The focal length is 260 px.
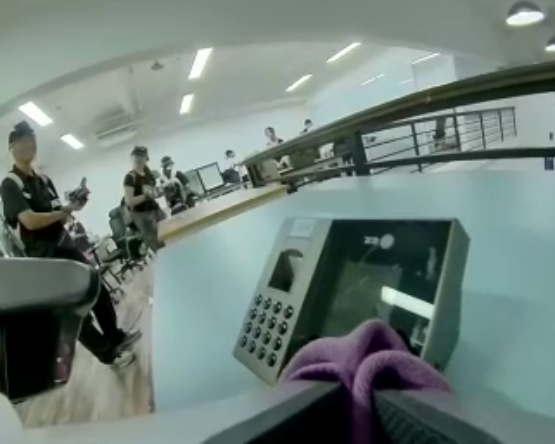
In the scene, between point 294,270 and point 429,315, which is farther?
point 294,270

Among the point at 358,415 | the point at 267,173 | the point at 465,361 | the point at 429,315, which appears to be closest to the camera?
the point at 358,415

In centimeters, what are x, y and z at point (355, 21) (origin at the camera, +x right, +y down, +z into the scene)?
(75.7, -239.6, 264.4)

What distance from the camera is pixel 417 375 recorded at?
83mm

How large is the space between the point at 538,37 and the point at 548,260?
6.516m

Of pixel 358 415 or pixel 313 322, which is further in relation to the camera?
pixel 313 322

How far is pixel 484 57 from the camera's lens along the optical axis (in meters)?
3.709

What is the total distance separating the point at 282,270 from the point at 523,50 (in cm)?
691.2

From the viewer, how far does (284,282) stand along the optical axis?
0.200 metres

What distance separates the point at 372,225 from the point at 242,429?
5.22 inches

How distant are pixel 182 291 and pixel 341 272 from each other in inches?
15.23

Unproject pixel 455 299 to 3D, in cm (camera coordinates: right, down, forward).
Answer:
(9.9, 4.4, 12.0)

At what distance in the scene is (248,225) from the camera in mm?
820

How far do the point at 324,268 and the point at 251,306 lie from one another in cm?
7.9

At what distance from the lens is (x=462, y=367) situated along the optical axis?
0.127m

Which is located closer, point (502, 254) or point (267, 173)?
point (502, 254)

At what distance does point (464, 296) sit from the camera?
0.191 m

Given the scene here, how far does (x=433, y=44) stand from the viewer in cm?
320.3

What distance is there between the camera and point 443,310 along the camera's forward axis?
10.9 cm

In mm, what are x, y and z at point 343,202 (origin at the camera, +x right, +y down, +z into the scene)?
(177, -54, 705)

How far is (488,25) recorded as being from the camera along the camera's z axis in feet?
10.020

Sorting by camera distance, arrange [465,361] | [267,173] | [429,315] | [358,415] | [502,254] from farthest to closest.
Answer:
[267,173]
[502,254]
[465,361]
[429,315]
[358,415]

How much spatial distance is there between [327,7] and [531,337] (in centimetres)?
336.9
